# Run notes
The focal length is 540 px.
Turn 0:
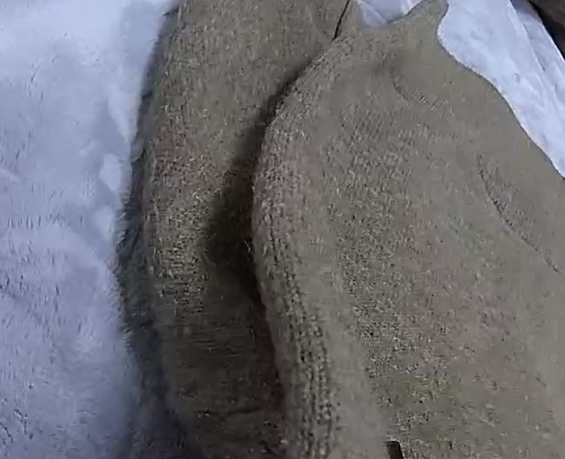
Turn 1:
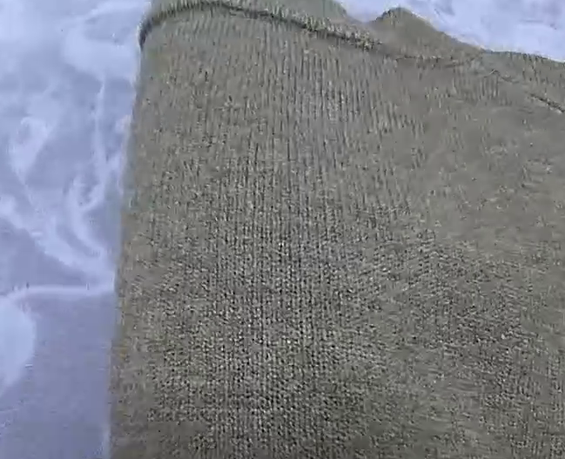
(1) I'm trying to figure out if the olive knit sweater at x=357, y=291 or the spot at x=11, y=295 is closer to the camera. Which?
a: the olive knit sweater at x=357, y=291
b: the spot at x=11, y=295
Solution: a
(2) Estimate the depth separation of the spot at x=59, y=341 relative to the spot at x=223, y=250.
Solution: 1.0in
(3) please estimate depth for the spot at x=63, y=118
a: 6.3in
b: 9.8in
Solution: a
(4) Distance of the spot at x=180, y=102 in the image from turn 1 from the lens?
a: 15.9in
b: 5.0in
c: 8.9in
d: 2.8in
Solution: b
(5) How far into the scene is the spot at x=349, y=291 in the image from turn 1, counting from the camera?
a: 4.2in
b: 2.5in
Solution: a
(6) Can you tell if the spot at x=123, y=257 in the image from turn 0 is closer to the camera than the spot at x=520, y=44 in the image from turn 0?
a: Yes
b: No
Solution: a
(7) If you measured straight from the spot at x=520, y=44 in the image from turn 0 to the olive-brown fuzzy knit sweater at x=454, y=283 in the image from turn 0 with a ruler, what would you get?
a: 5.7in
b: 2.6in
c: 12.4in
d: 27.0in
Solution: c
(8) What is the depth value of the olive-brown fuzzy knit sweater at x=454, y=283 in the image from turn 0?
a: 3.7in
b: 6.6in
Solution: b
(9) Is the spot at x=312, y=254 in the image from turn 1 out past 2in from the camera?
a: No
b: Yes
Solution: b
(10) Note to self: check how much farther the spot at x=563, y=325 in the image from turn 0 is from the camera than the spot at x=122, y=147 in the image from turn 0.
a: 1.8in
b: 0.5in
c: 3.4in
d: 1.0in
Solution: c
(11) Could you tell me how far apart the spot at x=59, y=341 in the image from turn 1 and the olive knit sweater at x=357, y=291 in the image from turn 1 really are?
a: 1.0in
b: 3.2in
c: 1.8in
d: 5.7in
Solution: b
